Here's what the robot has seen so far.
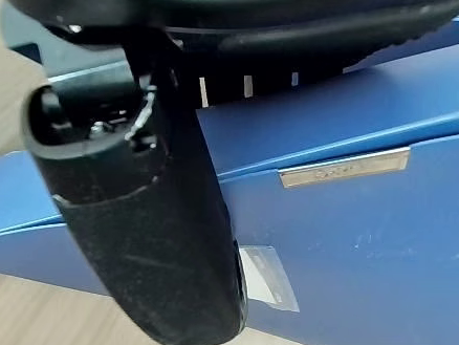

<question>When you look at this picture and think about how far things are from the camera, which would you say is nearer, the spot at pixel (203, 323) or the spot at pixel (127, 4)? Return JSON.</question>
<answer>{"answer": "spot at pixel (127, 4)"}</answer>
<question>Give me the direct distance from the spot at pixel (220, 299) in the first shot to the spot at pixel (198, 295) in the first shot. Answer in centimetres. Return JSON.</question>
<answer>{"answer_cm": 0.8}</answer>
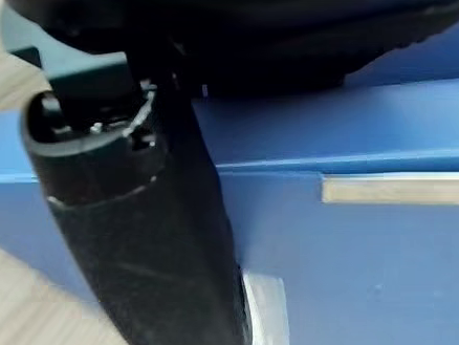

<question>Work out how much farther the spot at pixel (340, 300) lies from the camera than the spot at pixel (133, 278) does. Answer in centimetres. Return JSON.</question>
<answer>{"answer_cm": 4.1}</answer>
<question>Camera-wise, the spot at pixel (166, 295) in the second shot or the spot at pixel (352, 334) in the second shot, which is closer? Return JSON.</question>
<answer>{"answer": "spot at pixel (166, 295) in the second shot"}</answer>
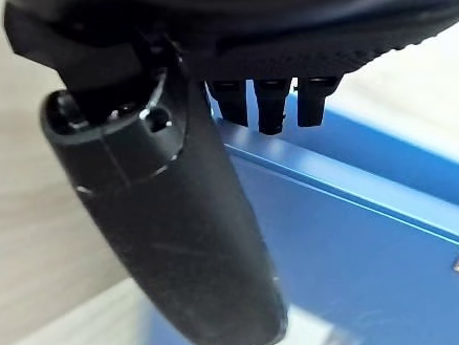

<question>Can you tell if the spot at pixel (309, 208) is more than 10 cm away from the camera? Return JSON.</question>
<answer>{"answer": true}</answer>
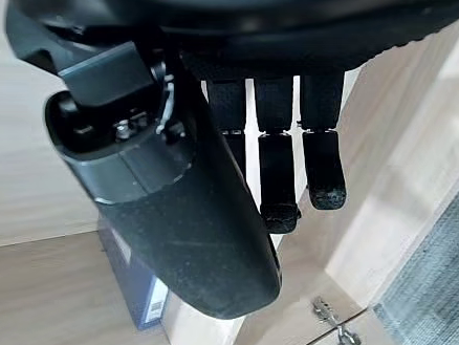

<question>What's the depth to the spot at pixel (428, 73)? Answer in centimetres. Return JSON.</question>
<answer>{"answer_cm": 50.3}</answer>
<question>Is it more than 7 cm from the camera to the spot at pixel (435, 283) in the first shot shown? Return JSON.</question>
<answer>{"answer": true}</answer>
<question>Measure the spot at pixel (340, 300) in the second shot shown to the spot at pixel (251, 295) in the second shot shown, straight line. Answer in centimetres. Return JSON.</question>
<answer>{"answer_cm": 3.5}</answer>
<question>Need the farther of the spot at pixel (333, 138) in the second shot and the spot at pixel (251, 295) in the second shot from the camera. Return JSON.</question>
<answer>{"answer": "spot at pixel (251, 295) in the second shot"}</answer>
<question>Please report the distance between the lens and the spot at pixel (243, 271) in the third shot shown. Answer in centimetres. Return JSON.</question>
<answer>{"answer_cm": 8.1}</answer>
